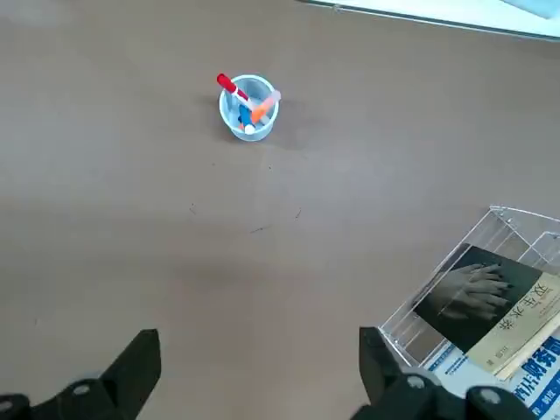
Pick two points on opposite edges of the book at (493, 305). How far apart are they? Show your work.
Real size ≈ 15.8 cm
Opposite edges: (458, 346), (527, 266)
Size in the image = √((527 - 458)² + (346 - 266)²) = 106 px
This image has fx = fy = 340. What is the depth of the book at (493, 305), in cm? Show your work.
Depth = focal length × real size / size in the image = 340 × 15.8 / 106 = 50.7 cm
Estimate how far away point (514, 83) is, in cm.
62.1
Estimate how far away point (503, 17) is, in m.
0.61
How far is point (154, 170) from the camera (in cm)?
61.2
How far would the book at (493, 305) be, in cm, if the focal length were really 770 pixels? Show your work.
Depth = focal length × real size / size in the image = 770 × 15.8 / 106 = 114.8 cm
